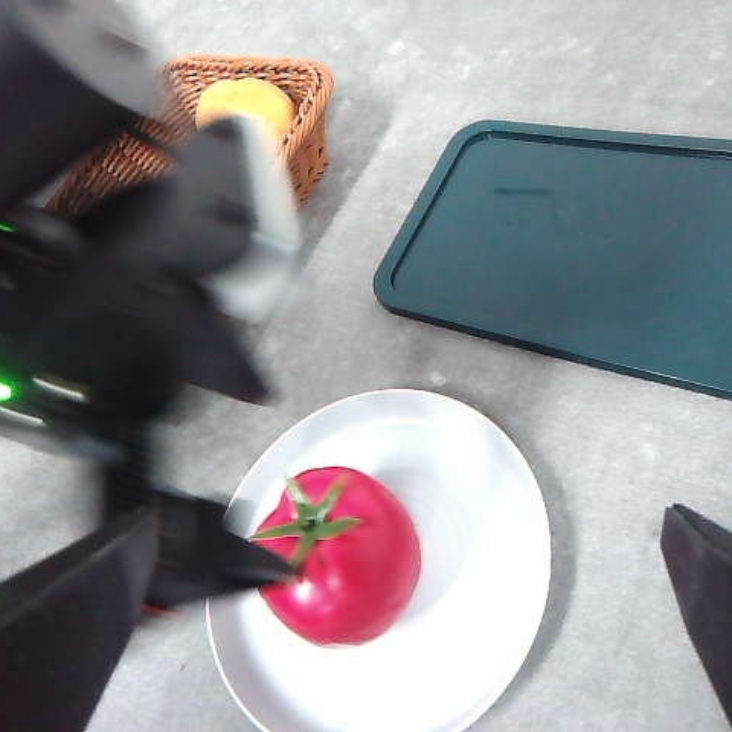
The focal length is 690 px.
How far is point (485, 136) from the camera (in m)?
0.483
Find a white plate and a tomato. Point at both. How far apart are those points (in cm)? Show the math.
White plate: at (432, 674), depth ≈ 32.1 cm
Tomato: at (340, 526), depth ≈ 29.8 cm
Difference across the image ≈ 8.4 cm
Depth difference = 32.1 - 29.8 = 2.3 cm
Distance = sqrt(difference across the image^2 + depth difference^2) = sqrt(8.4^2 + 2.3^2) = 8.7 cm
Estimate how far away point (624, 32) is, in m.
0.493
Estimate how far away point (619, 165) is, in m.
0.432
